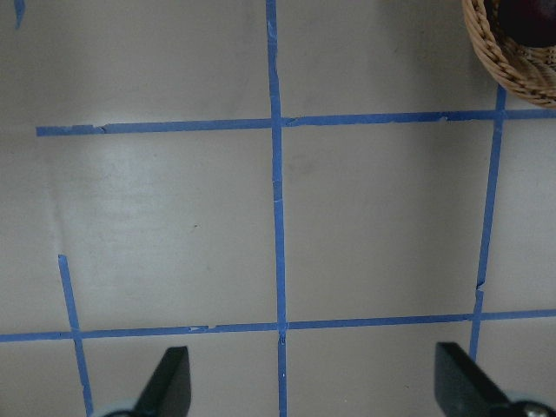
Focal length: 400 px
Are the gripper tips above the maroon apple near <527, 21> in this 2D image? Nope.
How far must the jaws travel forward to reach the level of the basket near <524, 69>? Close to 23.9 centimeters.
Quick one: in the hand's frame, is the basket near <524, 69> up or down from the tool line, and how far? In the gripper's frame, the vertical correction needed to align with the basket near <524, 69> is 16.3 centimeters up.
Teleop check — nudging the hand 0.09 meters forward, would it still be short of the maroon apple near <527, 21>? yep
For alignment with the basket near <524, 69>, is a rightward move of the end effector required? yep
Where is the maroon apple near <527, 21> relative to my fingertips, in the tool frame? You'd move 19.8 centimeters right, 19.6 centimeters up and 20.5 centimeters forward.
